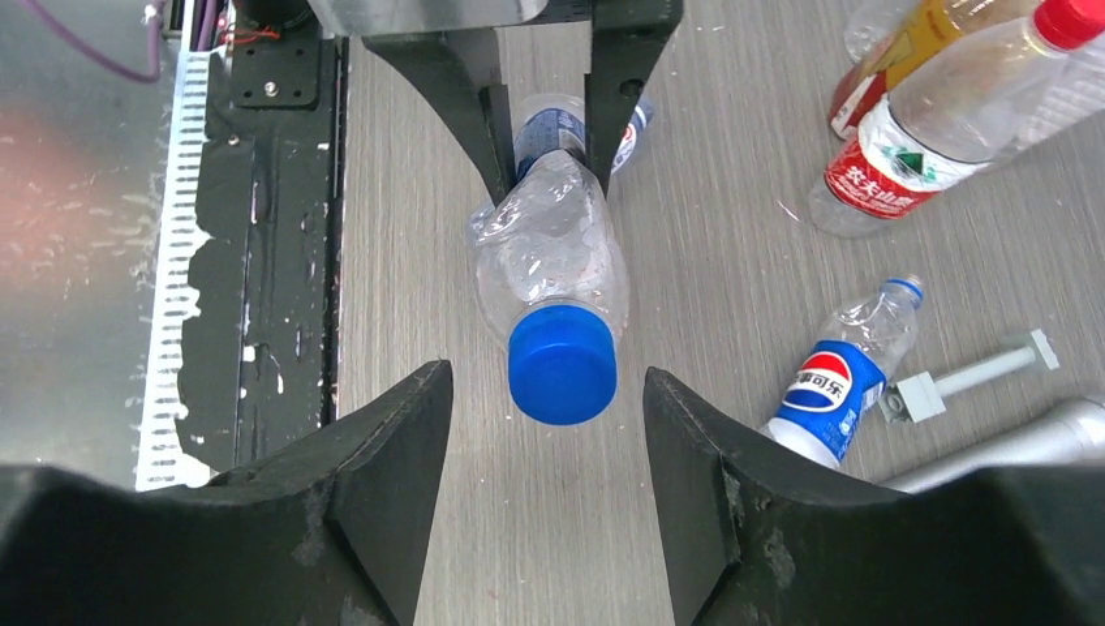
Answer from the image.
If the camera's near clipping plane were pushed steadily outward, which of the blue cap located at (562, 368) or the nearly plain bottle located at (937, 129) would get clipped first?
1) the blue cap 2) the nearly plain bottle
1
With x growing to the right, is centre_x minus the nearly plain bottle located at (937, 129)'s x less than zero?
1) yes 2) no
1
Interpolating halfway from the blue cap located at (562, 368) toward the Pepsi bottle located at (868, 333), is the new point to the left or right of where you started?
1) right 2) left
1
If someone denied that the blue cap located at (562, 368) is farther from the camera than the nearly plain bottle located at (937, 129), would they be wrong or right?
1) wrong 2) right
2
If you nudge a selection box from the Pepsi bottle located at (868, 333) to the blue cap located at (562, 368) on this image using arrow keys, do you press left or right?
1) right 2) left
2
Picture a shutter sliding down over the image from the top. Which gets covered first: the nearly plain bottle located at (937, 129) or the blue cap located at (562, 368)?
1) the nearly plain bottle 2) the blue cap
1
